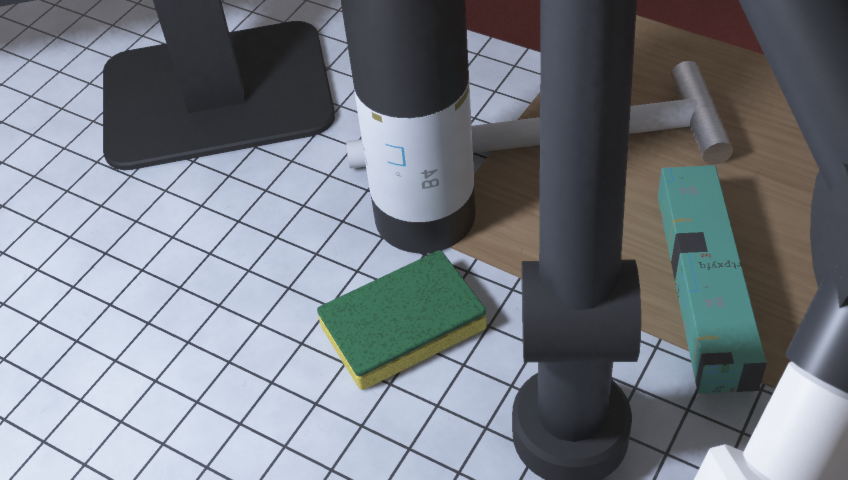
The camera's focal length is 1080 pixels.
How far do you reckon the sponge at [401, 319] is from the monitor at [211, 88]? Give it in inches. 12.9
How far do you reckon the box at [710, 282] is from the surface at [599, 449]? Give it in inches. 6.7
How far do you reckon the surface at [622, 372] is from the surface at [173, 108]? Give it in inches. 19.8
How far do you reckon the surface at [746, 476] is from the surface at [289, 445]? Give it in inches. 16.7
How far do you reckon the surface at [36, 445] is from the surface at [695, 291]? Give it in inches. 20.2
how much behind the box at [710, 282] is the monitor at [211, 88]
Give it in inches. 7.6
I need to know which is nearer the camera, the surface at [746, 476] or the surface at [36, 445]. surface at [746, 476]
